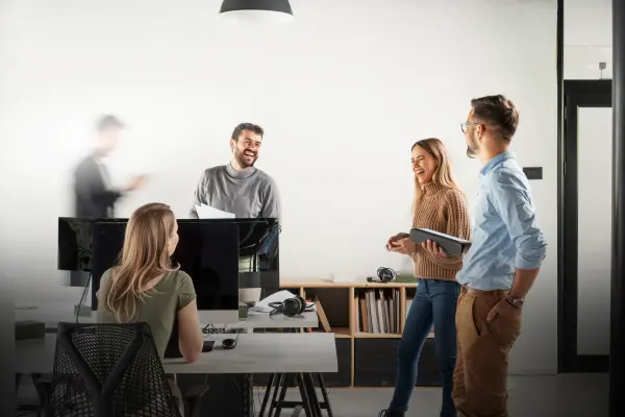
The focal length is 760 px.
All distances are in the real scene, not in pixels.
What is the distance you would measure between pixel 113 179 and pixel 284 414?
2199 mm

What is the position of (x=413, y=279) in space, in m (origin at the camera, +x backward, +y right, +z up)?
(-5.56, 0.73, -0.52)

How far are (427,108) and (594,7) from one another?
4.85ft

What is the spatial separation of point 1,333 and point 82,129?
2.56 metres

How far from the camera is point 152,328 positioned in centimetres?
283

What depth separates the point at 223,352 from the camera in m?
3.11

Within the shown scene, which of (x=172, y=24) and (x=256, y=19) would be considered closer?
(x=256, y=19)

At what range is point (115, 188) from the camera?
5652 mm

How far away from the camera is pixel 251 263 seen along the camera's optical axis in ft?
12.3

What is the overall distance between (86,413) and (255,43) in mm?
3753

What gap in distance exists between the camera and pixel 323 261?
18.7 feet

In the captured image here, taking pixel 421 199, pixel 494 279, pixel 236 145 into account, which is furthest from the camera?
pixel 236 145

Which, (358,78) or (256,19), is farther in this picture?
(358,78)

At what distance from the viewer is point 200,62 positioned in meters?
5.65

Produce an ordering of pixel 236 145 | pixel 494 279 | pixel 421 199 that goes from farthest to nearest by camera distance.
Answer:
1. pixel 236 145
2. pixel 421 199
3. pixel 494 279

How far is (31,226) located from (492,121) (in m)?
3.81

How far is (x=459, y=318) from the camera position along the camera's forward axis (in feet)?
10.3

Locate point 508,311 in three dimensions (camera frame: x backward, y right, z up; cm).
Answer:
(-294, 76, -40)

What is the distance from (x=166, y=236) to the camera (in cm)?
297

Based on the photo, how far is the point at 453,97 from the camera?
5.71m

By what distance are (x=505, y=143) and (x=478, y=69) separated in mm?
2754

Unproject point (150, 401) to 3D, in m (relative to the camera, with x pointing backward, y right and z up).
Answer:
(-2.48, -0.53, -0.63)

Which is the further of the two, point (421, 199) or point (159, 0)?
point (159, 0)
